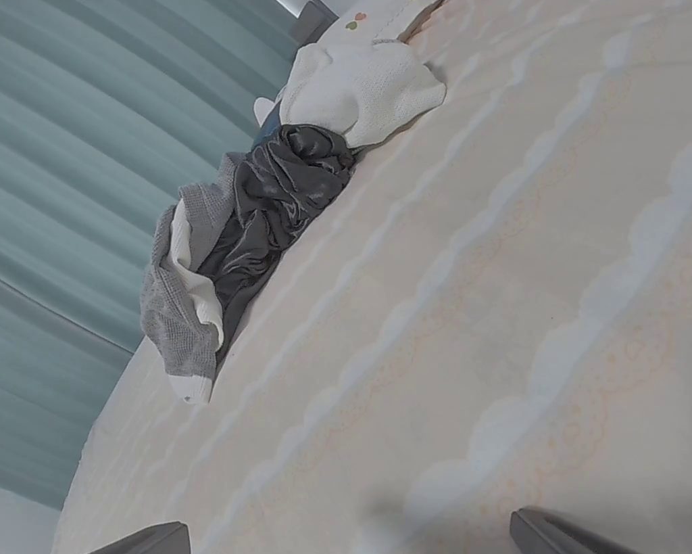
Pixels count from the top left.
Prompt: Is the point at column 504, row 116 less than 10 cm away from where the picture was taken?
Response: No

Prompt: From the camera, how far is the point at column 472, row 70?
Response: 28.7 cm

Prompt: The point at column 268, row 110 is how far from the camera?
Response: 49.0 cm

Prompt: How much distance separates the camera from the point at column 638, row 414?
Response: 6.8 cm

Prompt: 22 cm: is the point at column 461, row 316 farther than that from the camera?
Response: No

